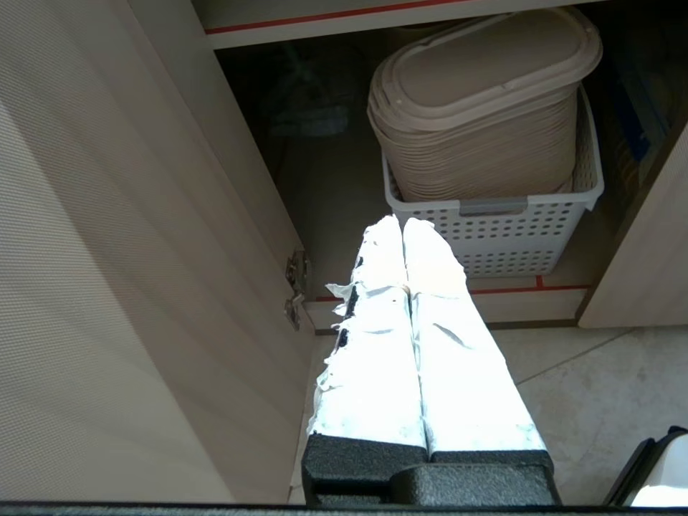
So how far is the spot at 239,344 from the white perforated basket @ 497,232, in cm?
Answer:
The Euclidean distance from the spot at 239,344 to the white perforated basket @ 497,232 measures 35.9 cm.
Is the white perforated basket @ 497,232 nearer to the point the photo was taken from than the spot at 124,323?
Answer:
nope
What distance is the spot at 261,445 from the camera at, in cm?
Answer:
In this image, the depth of the spot at 261,445 is roughly 54.7 cm.
Give me the depth of the spot at 113,56. Answer in cm.
Answer:
The camera is separated from the spot at 113,56 by 31.5 cm.
Distance of the spot at 100,260 from the lens, in cm?
Answer:
The depth of the spot at 100,260 is 30.5 cm.
Can you tell me which is farther away, the spot at 239,344 or the spot at 175,217?
Answer:
Checking the spot at 239,344 against the spot at 175,217, the farther from the camera turns out to be the spot at 239,344.
Depth to the spot at 461,149, please. Answer in cm.
Answer:
The spot at 461,149 lies at roughly 52.0 cm from the camera.
